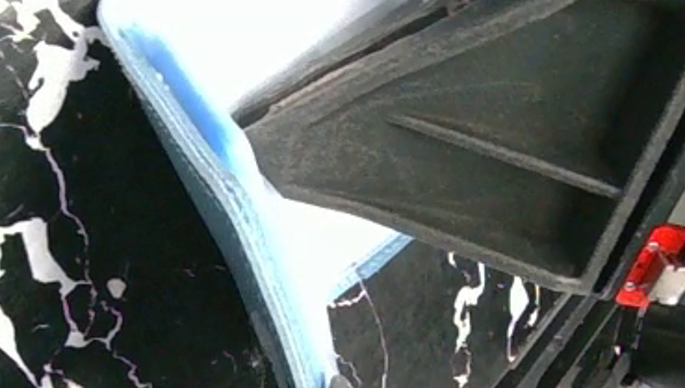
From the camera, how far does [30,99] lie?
0.490 feet

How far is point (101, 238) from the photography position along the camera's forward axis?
0.165m

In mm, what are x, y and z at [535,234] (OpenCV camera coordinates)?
(40, 9, 169)

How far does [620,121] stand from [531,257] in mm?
32

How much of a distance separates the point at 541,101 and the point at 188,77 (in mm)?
68

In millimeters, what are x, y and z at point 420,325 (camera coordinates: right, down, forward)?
(26, 45, 269)

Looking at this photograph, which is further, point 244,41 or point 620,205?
point 244,41

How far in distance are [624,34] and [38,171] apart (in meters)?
0.111

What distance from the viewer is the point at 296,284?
136mm

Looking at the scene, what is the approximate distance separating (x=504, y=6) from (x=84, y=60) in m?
0.079

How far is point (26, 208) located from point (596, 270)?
0.114 metres

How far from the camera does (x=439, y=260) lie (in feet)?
0.890

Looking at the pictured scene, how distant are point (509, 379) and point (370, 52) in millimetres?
213

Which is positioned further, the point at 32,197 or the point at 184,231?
the point at 184,231

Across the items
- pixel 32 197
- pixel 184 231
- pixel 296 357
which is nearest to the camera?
pixel 296 357

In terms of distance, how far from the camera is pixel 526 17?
148 millimetres

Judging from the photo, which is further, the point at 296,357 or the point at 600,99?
the point at 600,99

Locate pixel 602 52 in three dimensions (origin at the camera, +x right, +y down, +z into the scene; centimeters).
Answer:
(4.7, -2.5, 15.3)

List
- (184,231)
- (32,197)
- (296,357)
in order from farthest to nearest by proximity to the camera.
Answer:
(184,231), (32,197), (296,357)

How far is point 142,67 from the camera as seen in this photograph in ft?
0.504

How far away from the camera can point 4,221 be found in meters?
0.147

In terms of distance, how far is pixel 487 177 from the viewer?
16.5 cm

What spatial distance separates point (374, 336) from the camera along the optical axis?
0.248m
